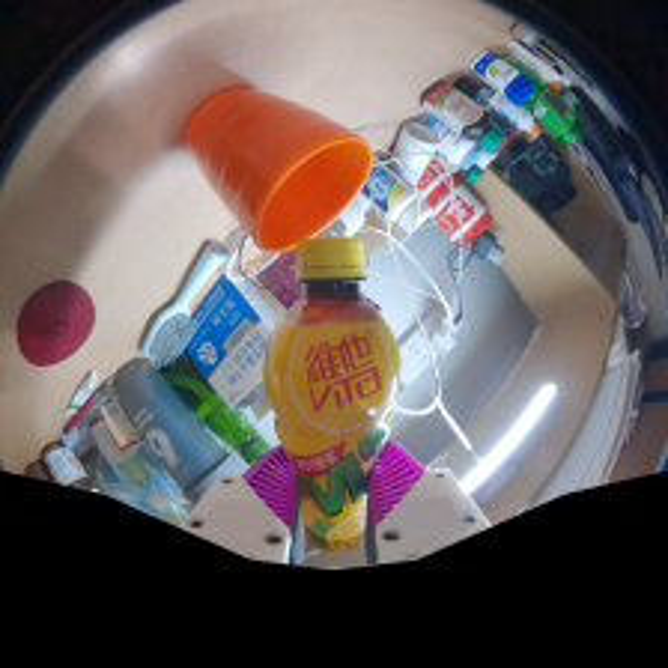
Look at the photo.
How much distance separates the camera from point x=499, y=499? Use inches. Roughly is fine.
9
The bottle at x=335, y=374 closer than 8 in to the lens? Reply YES or NO.
YES
How far is point x=439, y=165 from me, looking through this camera? Use inches. Roughly is fine.
13
Say how far point x=430, y=189 is from the bottle at x=335, y=374. Use inches. Roughly is fine.
17
Now find how far point x=404, y=332 is from point x=439, y=165. Use inches. Roughly is fine.
14
